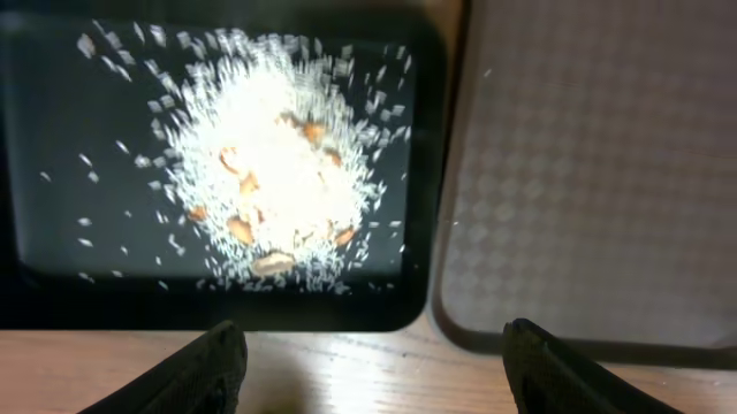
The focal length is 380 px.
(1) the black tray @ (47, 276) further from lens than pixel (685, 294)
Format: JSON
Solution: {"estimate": false}
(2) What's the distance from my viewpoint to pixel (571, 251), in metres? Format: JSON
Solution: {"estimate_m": 0.274}
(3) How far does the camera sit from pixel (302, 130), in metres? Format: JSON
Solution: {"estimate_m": 0.237}
